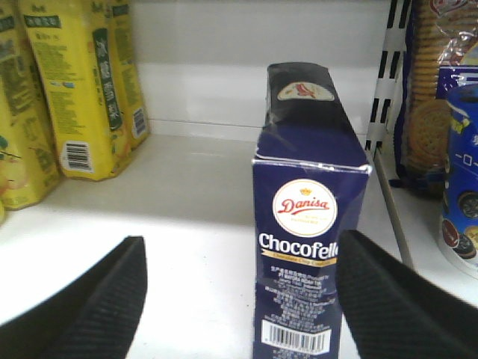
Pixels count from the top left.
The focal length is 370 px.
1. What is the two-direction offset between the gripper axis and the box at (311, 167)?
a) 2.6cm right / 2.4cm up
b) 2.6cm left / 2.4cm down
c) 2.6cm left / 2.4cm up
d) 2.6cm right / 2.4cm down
a
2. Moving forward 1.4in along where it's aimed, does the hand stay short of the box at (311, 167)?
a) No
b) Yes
a
